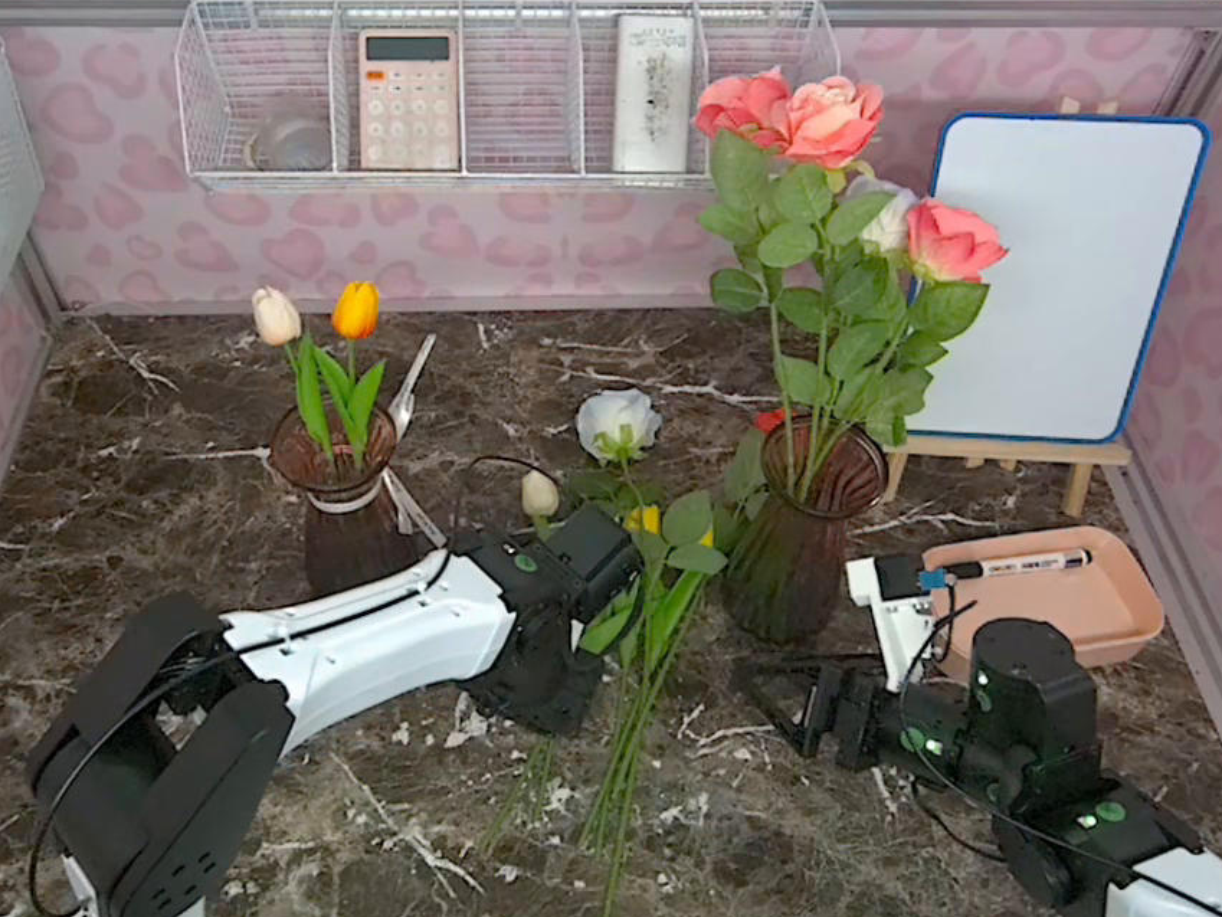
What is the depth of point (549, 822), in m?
0.866
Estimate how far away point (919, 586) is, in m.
0.736
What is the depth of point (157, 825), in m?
0.470
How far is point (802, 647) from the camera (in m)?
0.967
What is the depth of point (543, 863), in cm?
84.5
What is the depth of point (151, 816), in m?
0.472
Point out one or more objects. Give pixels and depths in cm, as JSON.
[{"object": "pink artificial tulip", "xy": [275, 314], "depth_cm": 81.9}, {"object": "orange artificial tulip", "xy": [336, 405], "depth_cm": 86.3}]
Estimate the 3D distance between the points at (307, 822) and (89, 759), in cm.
46.6
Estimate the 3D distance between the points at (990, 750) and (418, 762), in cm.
44.5
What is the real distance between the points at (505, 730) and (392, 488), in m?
0.228
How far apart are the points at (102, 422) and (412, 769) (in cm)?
51.2
